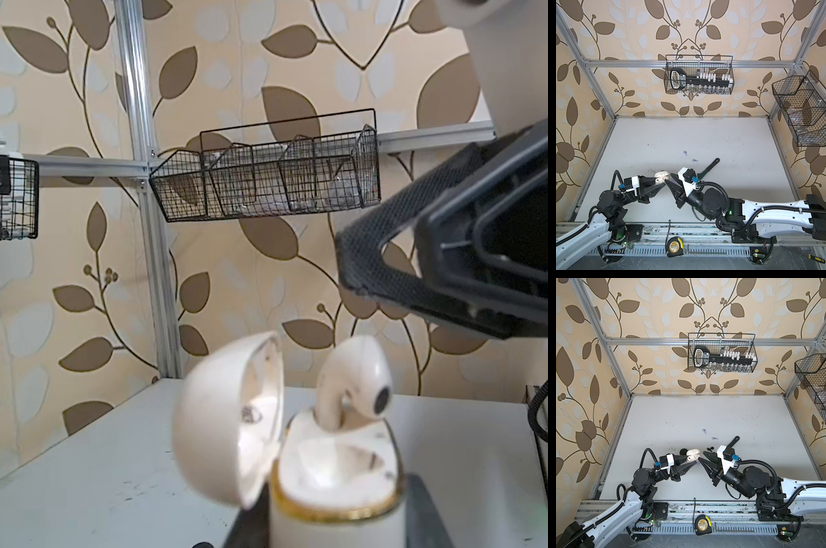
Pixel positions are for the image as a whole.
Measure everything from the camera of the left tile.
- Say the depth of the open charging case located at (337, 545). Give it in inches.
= 2.5
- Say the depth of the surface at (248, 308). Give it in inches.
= 36.7
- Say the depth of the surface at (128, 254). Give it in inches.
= 37.0
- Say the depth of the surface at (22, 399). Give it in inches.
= 29.5
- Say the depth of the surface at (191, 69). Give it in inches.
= 35.4
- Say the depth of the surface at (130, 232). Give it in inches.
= 37.2
